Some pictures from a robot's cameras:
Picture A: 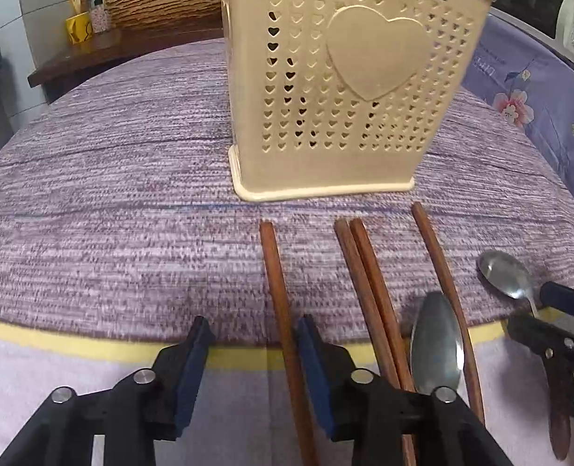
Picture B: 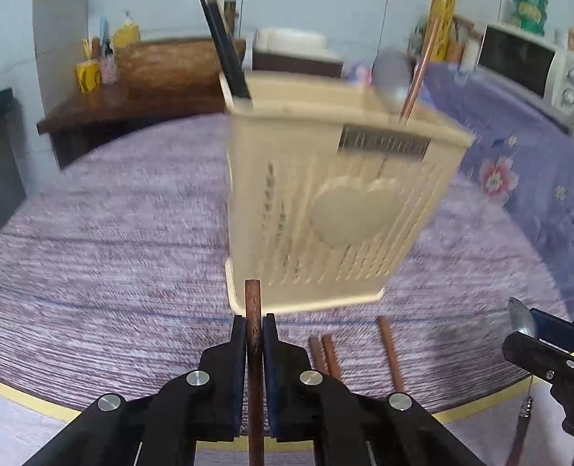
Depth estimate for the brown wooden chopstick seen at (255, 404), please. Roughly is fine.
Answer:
10 centimetres
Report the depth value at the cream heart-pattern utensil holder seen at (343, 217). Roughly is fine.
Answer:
16 centimetres
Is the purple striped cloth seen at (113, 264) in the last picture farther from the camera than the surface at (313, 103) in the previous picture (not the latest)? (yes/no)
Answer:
yes
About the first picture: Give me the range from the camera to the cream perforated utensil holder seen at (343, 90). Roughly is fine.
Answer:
13 centimetres
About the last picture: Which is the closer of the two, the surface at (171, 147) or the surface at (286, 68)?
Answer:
the surface at (171, 147)
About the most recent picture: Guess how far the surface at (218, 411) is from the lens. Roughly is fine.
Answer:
6 centimetres
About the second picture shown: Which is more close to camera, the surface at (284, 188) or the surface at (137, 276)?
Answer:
the surface at (284, 188)
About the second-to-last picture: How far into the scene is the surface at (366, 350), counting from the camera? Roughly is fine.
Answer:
12 centimetres
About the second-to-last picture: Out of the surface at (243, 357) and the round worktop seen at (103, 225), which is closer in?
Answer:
the surface at (243, 357)
